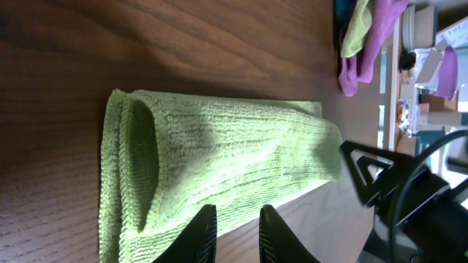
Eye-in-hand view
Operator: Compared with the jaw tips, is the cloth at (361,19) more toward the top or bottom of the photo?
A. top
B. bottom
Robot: A
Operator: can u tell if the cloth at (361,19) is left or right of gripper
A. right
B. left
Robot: A
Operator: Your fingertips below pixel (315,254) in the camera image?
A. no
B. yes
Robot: A
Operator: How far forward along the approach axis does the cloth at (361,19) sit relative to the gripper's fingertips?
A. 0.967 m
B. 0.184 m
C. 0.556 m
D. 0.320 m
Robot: D
